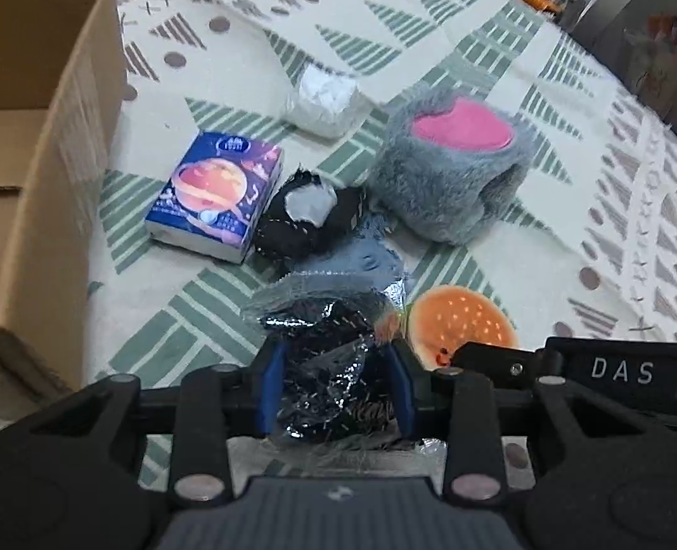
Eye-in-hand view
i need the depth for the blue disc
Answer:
I can't see the blue disc here.
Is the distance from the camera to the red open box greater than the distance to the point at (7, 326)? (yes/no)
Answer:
No red open box in view, so I can't say.
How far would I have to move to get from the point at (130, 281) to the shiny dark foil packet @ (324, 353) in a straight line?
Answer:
Close to 12.0cm.
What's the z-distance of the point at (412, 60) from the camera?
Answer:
36.8cm, roughly.
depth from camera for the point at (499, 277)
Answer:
27.3cm from the camera.
